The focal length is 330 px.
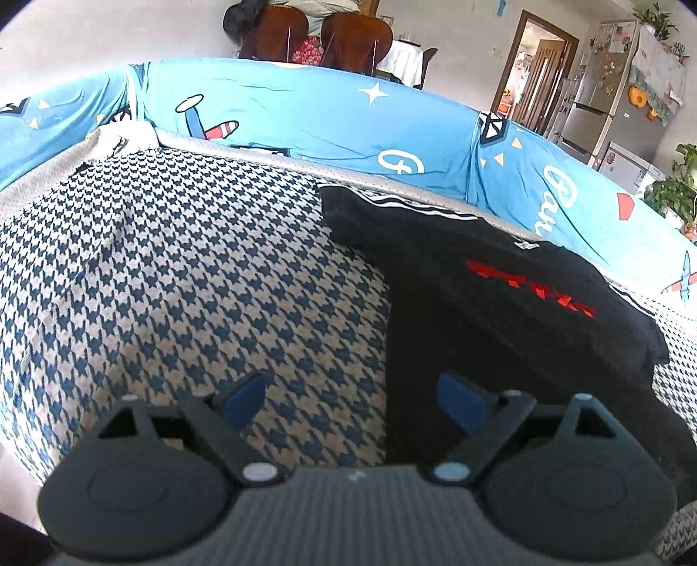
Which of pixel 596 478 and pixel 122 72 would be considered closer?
pixel 596 478

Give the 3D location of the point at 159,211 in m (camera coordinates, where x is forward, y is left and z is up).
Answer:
(0.345, 0.248, 0.112)

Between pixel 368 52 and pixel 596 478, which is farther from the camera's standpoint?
pixel 368 52

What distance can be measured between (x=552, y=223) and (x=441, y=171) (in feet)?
0.76

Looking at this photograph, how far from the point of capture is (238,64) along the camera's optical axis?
45.3cm

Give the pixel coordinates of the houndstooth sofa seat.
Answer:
[182,278]

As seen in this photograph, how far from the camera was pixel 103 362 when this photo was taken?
195 millimetres

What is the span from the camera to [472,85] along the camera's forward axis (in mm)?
3212

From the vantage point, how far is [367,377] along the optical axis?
254mm

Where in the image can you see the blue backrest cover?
[313,117]

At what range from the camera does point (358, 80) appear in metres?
0.46

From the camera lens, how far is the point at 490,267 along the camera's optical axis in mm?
398

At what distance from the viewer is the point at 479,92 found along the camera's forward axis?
3249 millimetres

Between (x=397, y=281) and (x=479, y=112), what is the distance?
0.37 meters

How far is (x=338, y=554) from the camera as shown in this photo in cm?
3.8

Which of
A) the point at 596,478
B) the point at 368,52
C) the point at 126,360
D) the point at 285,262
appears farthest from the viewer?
the point at 368,52

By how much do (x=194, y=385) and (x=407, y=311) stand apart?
7.88 inches

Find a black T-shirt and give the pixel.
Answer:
[501, 330]

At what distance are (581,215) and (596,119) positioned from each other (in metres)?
2.15

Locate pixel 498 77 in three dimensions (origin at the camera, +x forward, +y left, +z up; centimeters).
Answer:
(309.5, -180.6, 281.9)
